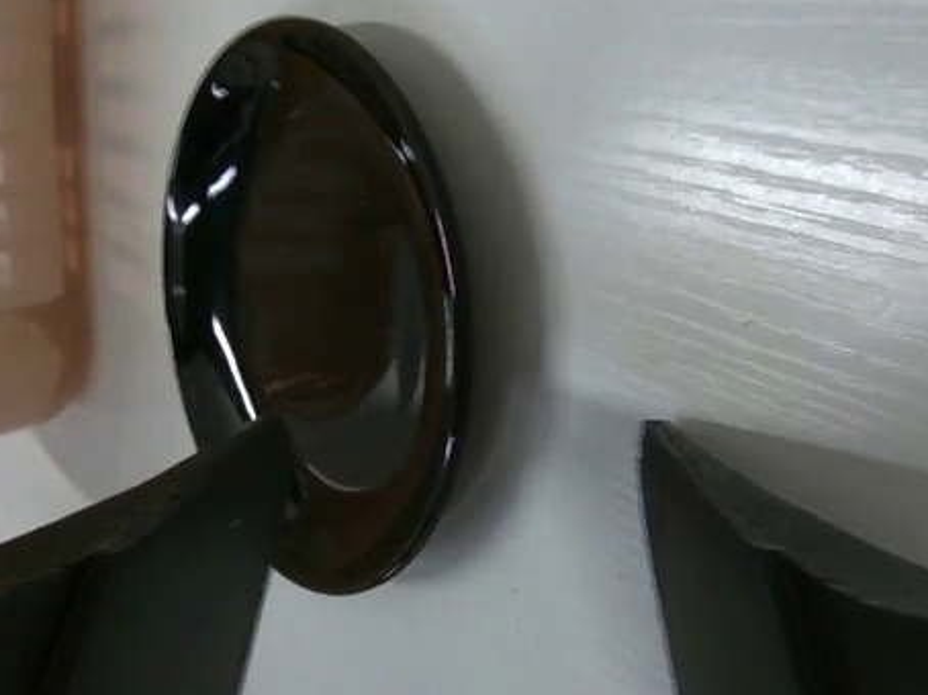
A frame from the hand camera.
### If the end effector travels 4.5 centimeters straight along where it's pointed, does it stop short of the black plate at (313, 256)?
yes

### do i go right to grab the black plate?
no

